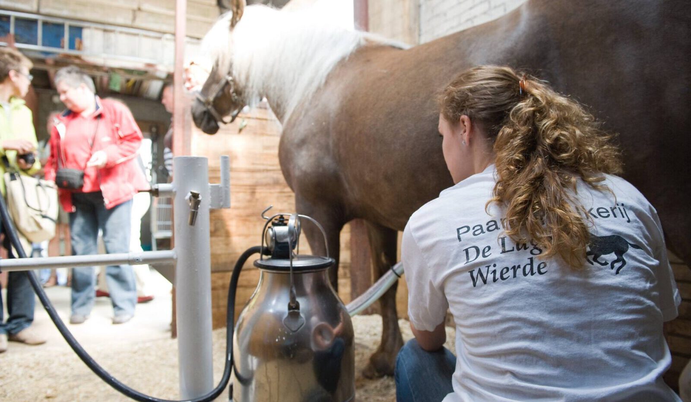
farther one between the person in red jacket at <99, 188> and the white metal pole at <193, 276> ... person in red jacket
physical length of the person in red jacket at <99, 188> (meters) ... 1.45
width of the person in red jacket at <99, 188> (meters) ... 0.50
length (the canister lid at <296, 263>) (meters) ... 0.22
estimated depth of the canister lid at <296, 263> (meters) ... 1.46
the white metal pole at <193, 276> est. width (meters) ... 0.10
